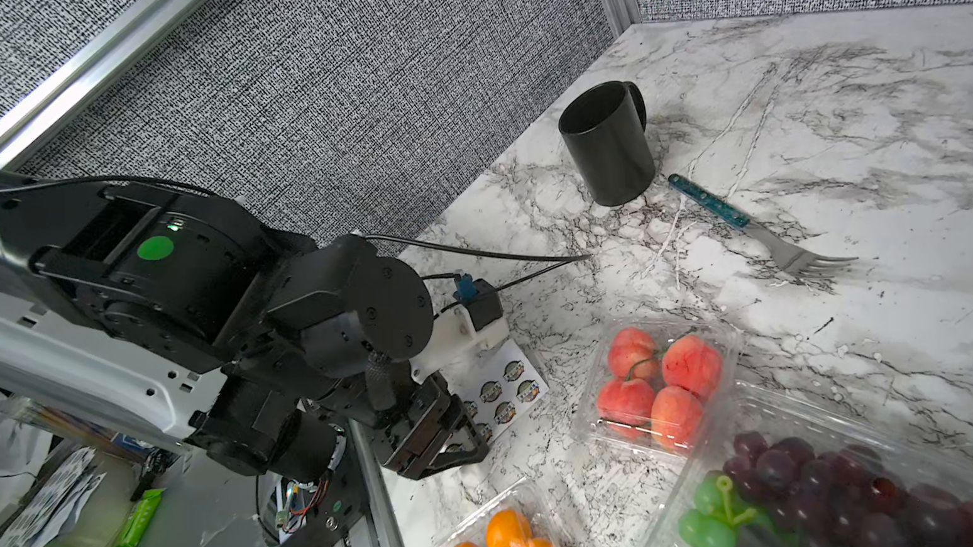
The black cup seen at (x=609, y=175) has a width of eight centimetres.
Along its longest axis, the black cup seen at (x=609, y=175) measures thirteen centimetres.
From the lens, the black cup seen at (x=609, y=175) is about forty-seven centimetres away.
